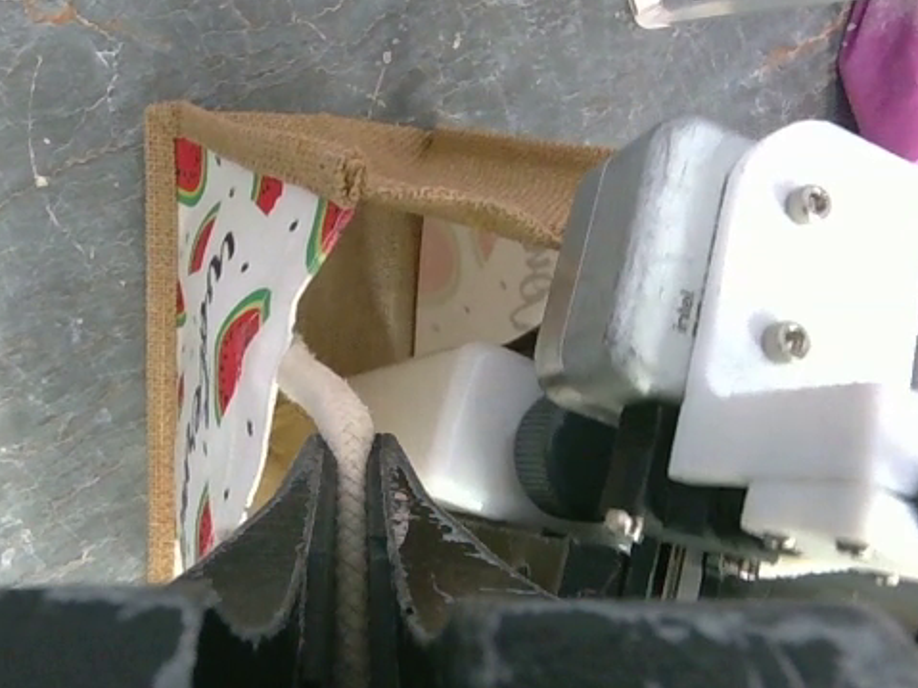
Operator: is it lined up with the tan bag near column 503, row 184 within 50mm or not
Robot: Nope
Operator: Is the pink-purple cloth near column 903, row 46 at a distance of less than 230mm from the tips of the gripper fingers?
Robot: Nope
Operator: Would the tan bag remain out ahead of the end effector after it moves 300mm forward?
Robot: Nope
